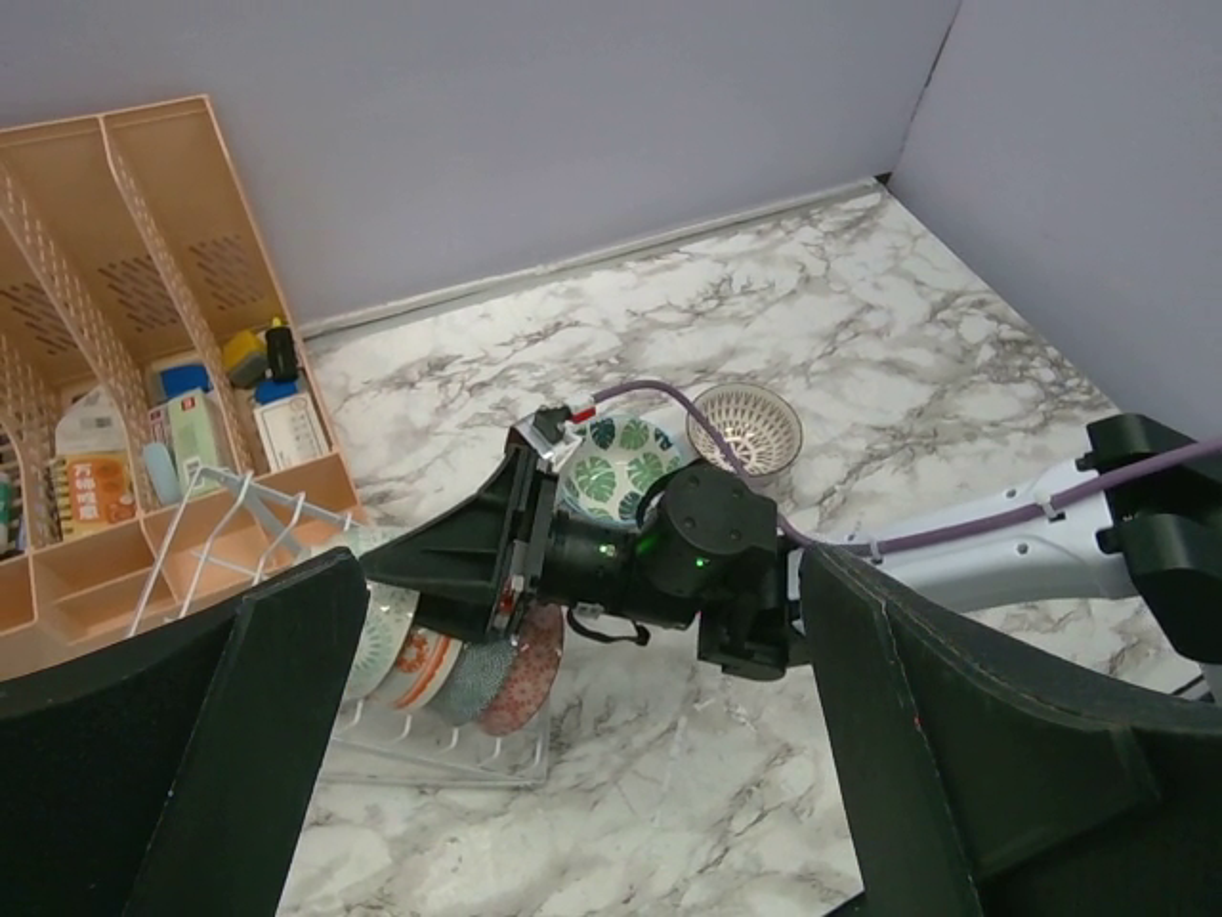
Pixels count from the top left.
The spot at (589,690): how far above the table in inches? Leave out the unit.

0.0

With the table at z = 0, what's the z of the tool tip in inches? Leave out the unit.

19.5

